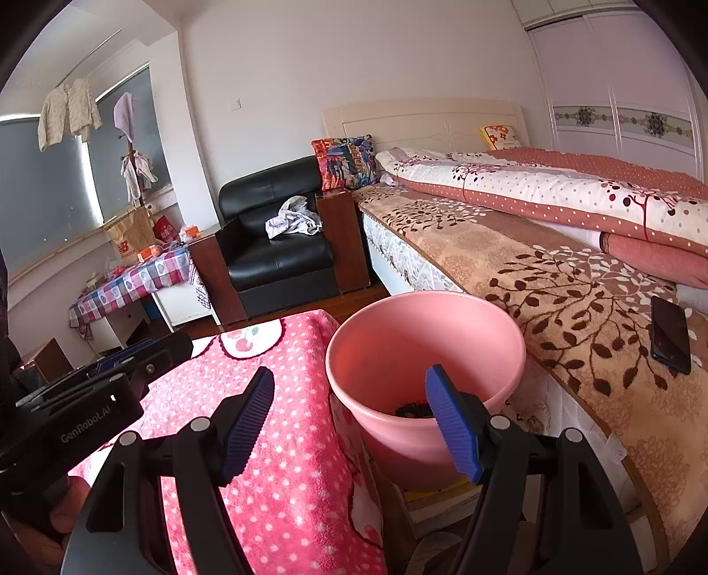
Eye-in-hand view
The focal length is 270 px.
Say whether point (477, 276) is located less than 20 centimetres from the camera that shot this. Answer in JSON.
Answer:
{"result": false}
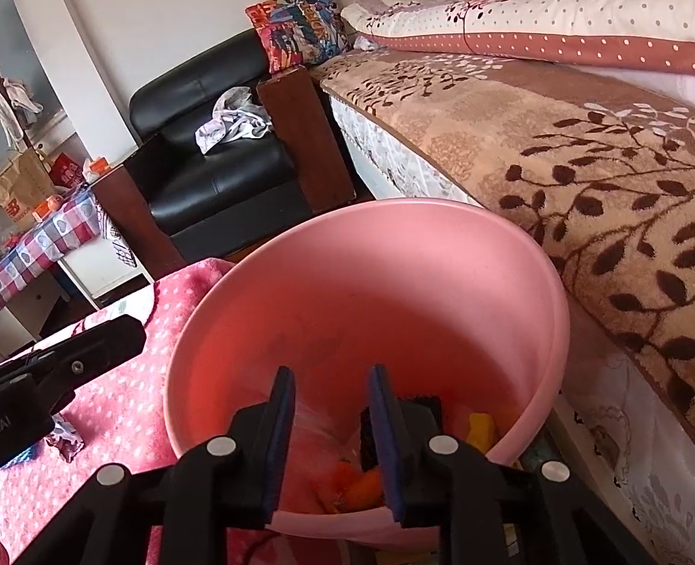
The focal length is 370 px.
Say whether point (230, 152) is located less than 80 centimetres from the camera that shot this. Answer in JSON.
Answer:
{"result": false}
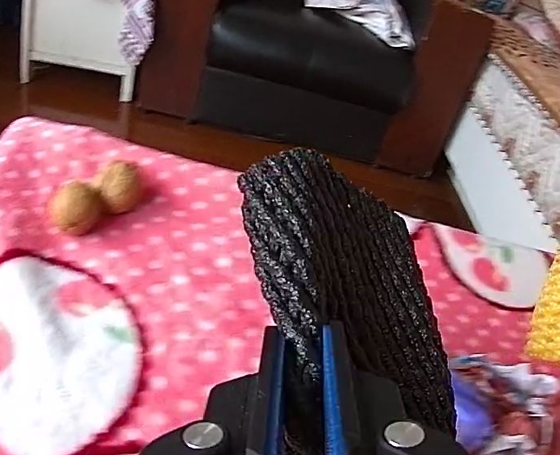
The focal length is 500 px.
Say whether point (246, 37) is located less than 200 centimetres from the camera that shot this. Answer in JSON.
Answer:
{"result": true}
